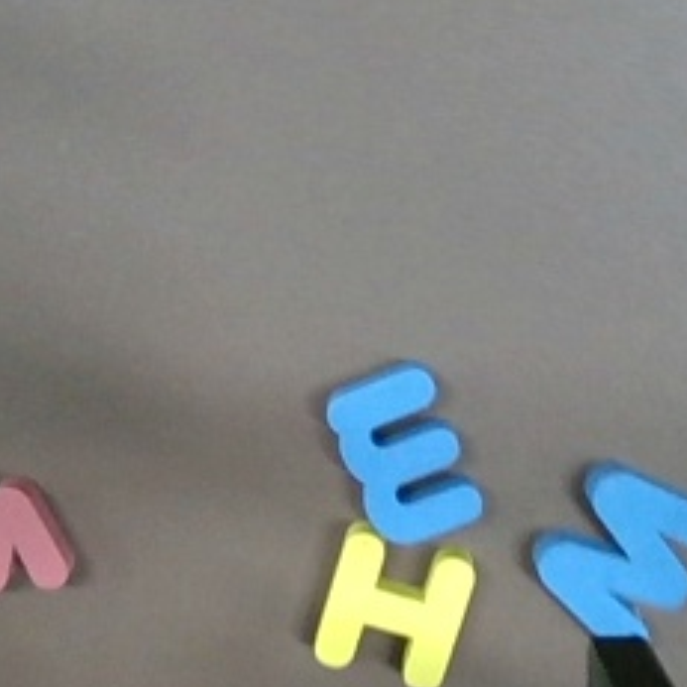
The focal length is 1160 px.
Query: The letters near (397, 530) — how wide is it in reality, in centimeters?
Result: 2.4 cm.
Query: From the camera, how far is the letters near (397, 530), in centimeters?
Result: 24.9 cm.
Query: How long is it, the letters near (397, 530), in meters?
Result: 0.038 m.
